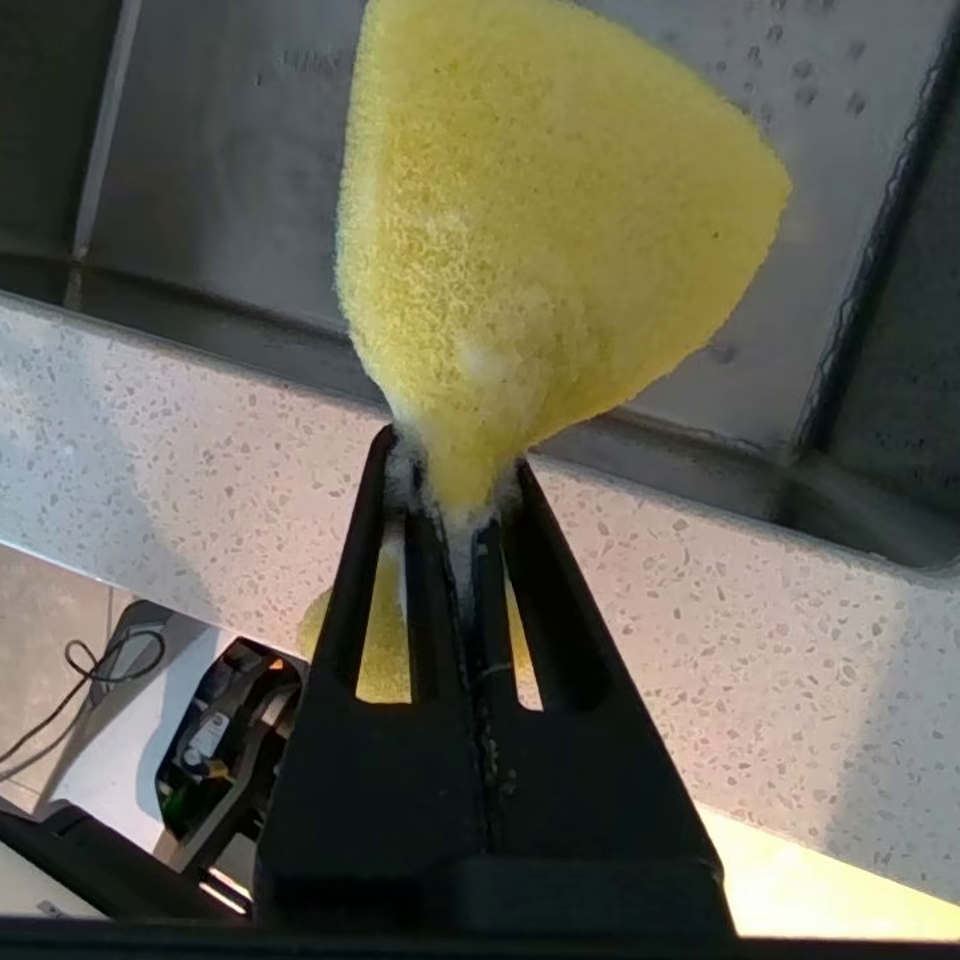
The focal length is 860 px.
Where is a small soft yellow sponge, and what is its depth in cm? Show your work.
Location: (568, 188)
Opposite edges: (347, 316), (680, 65)
Apparent size = sqrt((680 - 347)**2 + (316 - 65)**2) = 417 px
Real size ~ 4.8 cm
Distance from the camera = focal length * real size / apparent size = 860 * 4.8 / 417 = 9.9 cm
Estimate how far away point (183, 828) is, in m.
1.099
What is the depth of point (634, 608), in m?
0.304
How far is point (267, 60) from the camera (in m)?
0.545
